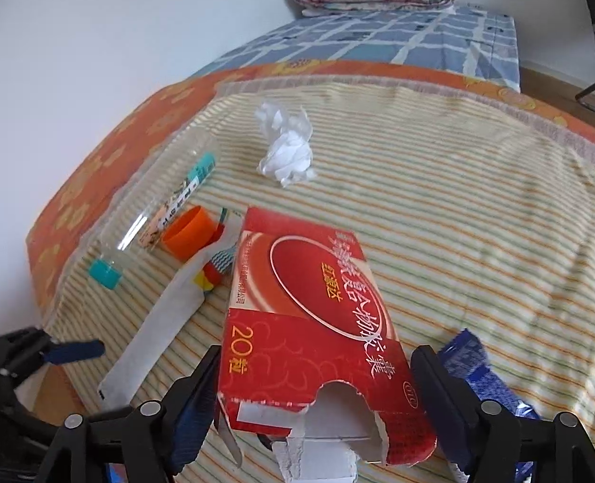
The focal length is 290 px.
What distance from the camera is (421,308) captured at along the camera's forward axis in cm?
16.6

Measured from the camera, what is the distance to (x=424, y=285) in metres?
0.17

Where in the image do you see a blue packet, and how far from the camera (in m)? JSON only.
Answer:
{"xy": [484, 378], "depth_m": 0.116}

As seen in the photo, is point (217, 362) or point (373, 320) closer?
point (217, 362)

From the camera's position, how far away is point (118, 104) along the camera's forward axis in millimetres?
718

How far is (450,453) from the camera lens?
0.06m

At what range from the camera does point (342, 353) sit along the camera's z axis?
9.9 cm

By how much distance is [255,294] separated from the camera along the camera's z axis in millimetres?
109

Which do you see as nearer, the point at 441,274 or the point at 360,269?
the point at 360,269

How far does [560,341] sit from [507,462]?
0.475ft

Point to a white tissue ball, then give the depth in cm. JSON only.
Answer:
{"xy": [287, 156], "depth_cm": 24.1}

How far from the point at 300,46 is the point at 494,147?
681 mm

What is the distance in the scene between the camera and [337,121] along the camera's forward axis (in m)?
0.30

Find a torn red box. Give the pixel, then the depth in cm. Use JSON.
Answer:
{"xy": [312, 336], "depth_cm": 10.1}

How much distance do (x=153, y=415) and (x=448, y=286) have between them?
17.4 cm

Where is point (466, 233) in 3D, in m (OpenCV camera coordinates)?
(0.120, -0.008, 0.184)

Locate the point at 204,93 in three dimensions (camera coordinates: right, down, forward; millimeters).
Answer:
(-205, -325, 557)

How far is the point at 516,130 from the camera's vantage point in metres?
0.23

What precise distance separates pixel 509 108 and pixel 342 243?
11.66 inches

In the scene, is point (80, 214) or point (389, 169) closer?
point (389, 169)
